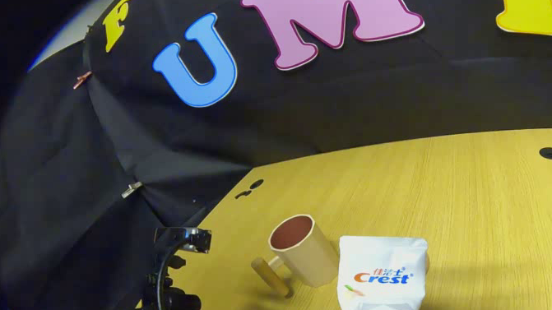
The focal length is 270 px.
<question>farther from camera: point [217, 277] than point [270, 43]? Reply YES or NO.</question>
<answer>NO</answer>
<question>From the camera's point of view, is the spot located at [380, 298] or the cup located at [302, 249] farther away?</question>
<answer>The cup</answer>
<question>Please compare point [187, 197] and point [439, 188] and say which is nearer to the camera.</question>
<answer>Point [439, 188]</answer>
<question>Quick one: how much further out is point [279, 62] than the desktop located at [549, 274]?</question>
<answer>0.507 meters</answer>
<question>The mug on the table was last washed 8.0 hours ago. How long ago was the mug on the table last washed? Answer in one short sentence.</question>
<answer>The mug was last washed 8.0 hours ago.</answer>
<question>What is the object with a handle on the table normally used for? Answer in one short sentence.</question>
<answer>It is normally used for drinking beverages such as coffee or tea.</answer>
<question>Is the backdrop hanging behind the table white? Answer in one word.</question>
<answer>Black</answer>
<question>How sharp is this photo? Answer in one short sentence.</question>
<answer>The photo is somewhat soft and low in detail.</answer>
